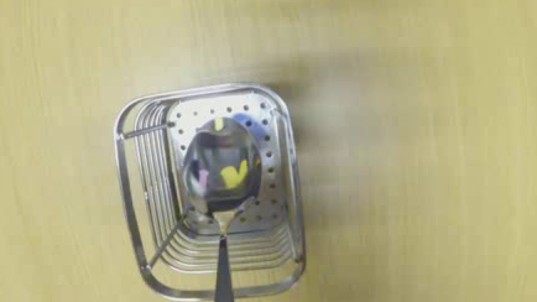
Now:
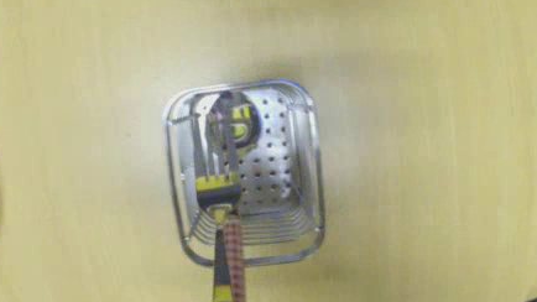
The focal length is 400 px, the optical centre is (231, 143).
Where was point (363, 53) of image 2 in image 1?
[355, 50]
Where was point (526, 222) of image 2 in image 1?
out of view
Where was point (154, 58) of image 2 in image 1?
[124, 62]
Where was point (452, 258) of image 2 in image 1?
[458, 273]
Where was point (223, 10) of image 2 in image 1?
[198, 7]
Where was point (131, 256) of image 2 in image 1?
[109, 275]
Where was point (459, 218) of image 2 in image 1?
[466, 231]
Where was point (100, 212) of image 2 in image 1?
[75, 228]
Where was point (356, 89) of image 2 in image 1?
[349, 91]
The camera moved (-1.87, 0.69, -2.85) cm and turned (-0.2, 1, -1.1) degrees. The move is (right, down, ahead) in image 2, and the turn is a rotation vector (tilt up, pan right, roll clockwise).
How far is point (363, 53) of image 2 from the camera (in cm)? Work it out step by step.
Same point in image 1: (355, 50)
Lens distortion: too large to triangulate
Depth ≈ 28.1 cm
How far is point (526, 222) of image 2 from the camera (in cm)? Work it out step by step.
Same point in image 1: out of view, so can't triangulate
Depth ≈ 28.8 cm
